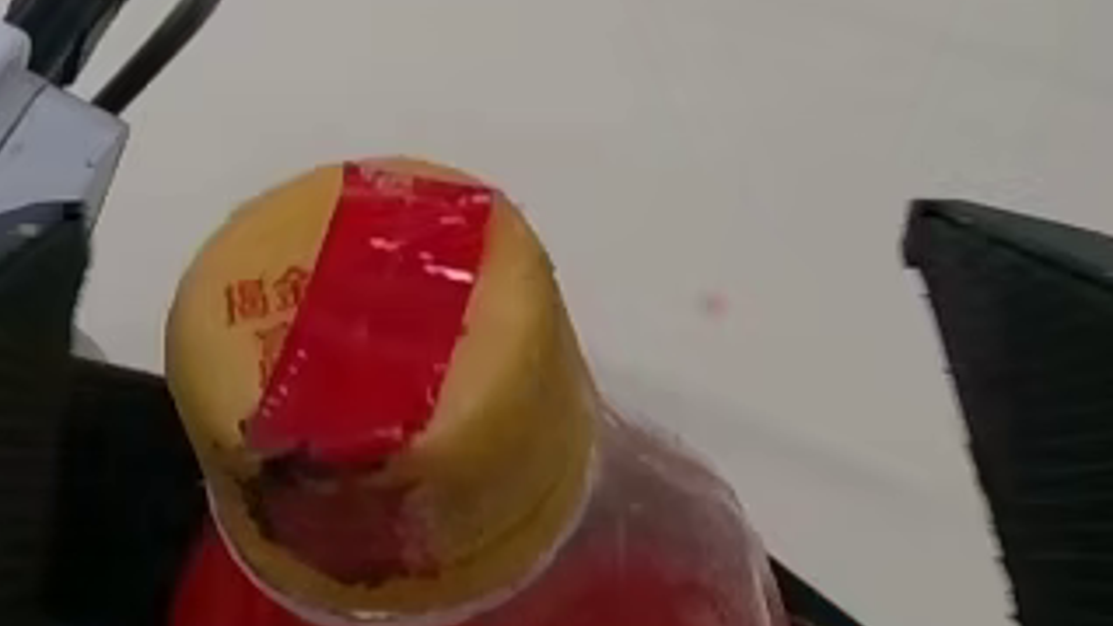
The true width of the yellow cap at 435,515 is 2.7 cm.
In this image, the depth of the yellow cap at 435,515 is roughly 9.4 cm.
